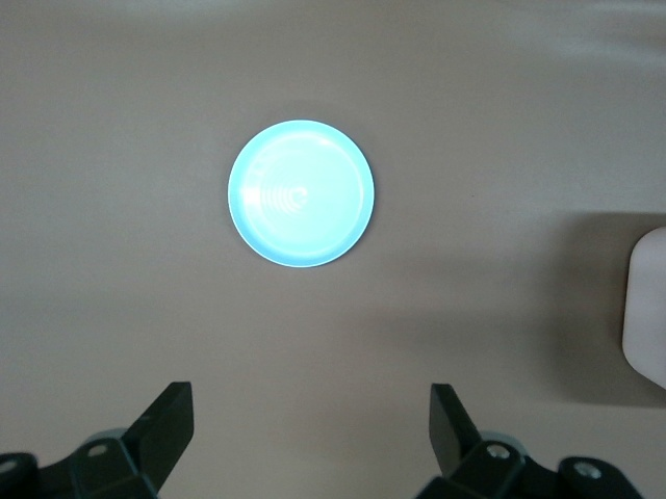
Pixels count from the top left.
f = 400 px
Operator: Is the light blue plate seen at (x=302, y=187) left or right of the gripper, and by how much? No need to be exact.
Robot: The off-center distance of the light blue plate seen at (x=302, y=187) from the gripper centerline is 3 centimetres left.
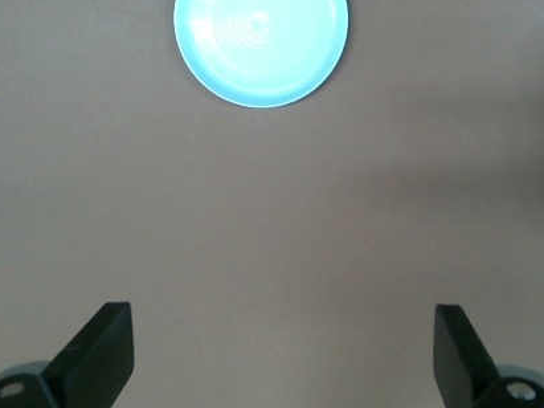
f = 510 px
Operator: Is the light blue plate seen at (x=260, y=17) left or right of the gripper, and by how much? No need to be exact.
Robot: The off-center distance of the light blue plate seen at (x=260, y=17) from the gripper centerline is 5 centimetres left.
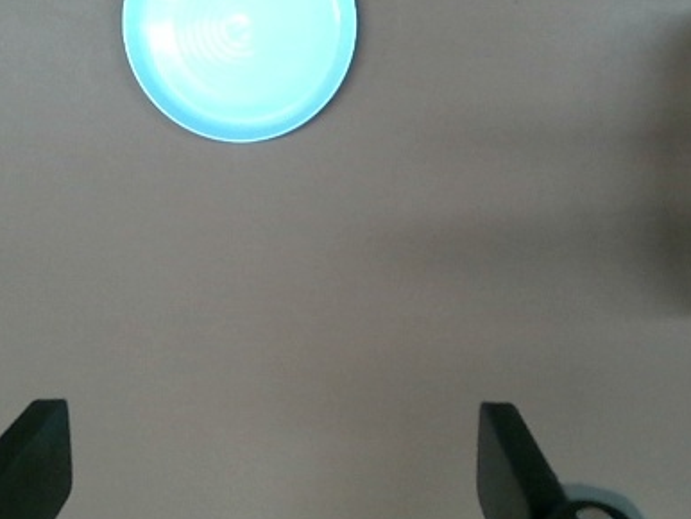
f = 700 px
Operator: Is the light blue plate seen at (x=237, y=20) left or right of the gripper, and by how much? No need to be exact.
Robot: The off-center distance of the light blue plate seen at (x=237, y=20) from the gripper centerline is 5 centimetres left.
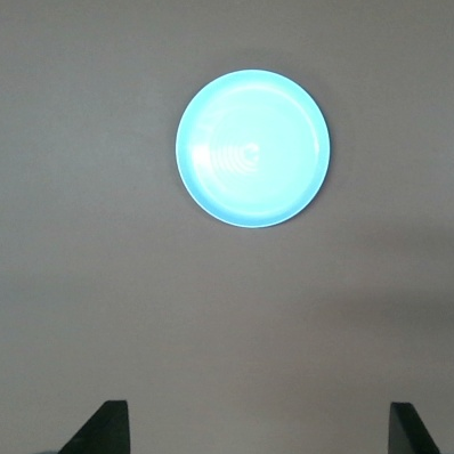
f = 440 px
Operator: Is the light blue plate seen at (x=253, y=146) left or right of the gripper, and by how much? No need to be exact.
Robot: The off-center distance of the light blue plate seen at (x=253, y=146) from the gripper centerline is 3 centimetres left.
